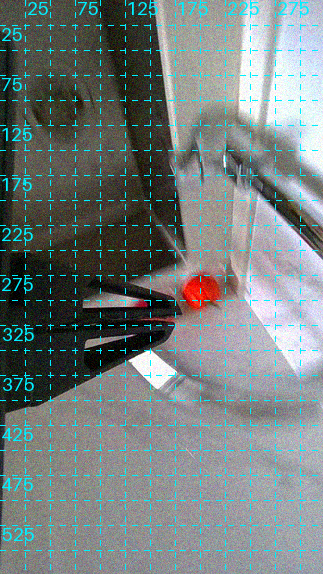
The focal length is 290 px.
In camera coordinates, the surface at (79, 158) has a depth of 553 millimeters.
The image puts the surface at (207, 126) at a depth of 385 millimeters.
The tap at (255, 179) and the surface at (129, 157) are 342 millimeters apart.
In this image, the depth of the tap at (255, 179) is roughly 333 millimeters.
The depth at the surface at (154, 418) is 562 millimeters.
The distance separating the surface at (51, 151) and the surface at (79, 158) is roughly 51 millimeters.
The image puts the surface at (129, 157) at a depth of 595 millimeters.
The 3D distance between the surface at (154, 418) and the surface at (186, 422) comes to 62 millimeters.
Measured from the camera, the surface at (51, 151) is 523 millimeters away.
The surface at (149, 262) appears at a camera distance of 616 millimeters.
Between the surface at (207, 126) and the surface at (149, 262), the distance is 295 millimeters.
